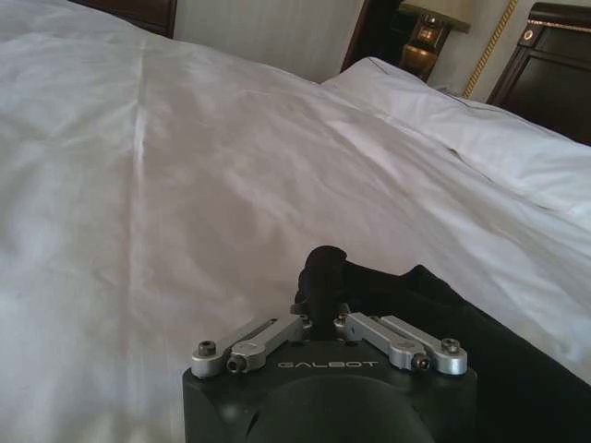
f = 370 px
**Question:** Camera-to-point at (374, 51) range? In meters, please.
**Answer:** ~3.199 metres

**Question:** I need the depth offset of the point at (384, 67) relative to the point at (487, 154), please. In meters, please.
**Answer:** ~0.468 metres

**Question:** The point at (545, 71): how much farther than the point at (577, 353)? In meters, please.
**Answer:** ~1.382 metres

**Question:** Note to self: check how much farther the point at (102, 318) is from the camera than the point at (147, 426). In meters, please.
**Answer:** ~0.035 metres

